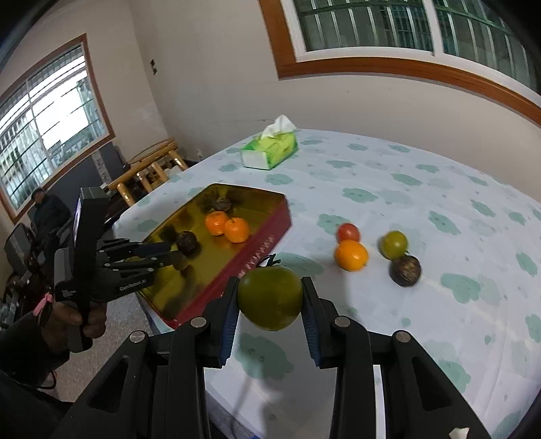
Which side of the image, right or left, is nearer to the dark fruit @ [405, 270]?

Right

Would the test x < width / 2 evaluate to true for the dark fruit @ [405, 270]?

No

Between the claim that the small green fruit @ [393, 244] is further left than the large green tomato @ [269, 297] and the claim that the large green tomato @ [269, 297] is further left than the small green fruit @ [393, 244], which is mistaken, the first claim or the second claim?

The first claim

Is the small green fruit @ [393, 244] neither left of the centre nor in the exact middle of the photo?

Yes

